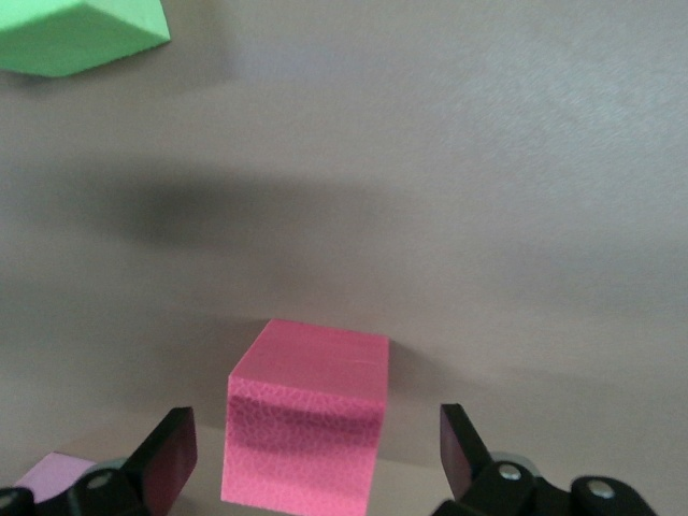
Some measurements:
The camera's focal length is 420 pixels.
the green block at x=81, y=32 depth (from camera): 0.152 m.
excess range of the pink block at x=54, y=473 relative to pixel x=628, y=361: 0.041 m.
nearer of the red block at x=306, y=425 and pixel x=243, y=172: The red block at x=306, y=425.
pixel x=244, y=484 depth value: 0.168 m.
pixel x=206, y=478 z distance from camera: 0.242 m.
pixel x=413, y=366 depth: 0.211 m.
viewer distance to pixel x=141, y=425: 0.237 m.
